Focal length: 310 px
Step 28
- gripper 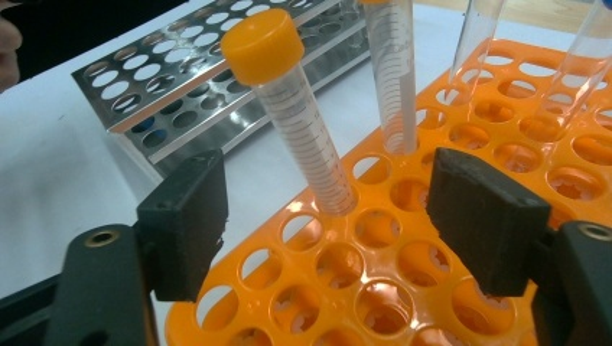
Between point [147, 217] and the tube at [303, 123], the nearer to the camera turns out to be point [147, 217].
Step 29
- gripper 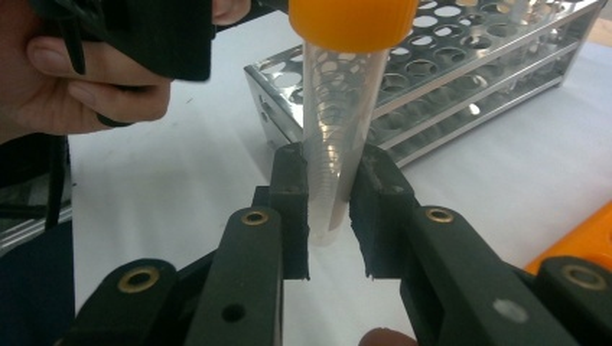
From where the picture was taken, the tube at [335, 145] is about 7.8 centimeters away.
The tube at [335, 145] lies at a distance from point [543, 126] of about 24.6 centimeters.
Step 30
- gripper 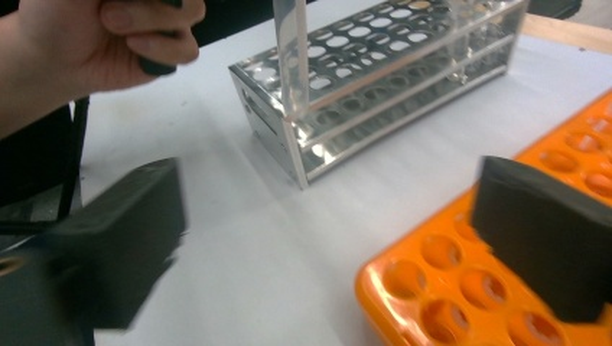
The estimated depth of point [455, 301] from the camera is 12.9 centimeters.
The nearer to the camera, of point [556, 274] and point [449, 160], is point [556, 274].
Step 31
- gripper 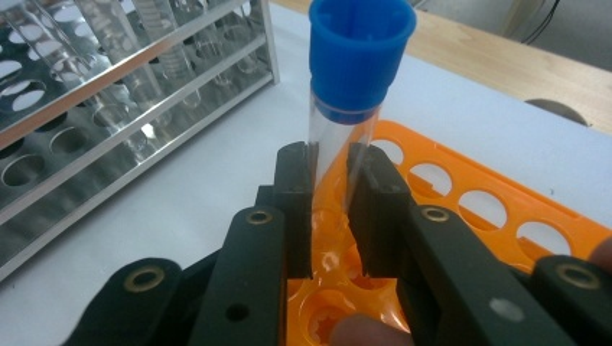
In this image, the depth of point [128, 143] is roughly 17.6 centimeters.
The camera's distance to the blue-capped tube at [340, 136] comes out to 7.0 centimeters.
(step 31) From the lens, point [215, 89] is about 20.4 centimeters away.
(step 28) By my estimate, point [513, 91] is 17.0 centimeters from the camera.
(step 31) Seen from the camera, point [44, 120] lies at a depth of 13.1 centimeters.
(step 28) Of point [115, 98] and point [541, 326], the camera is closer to point [541, 326].
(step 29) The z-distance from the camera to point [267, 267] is 5.8 centimeters.
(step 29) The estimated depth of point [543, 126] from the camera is 24.4 centimeters.
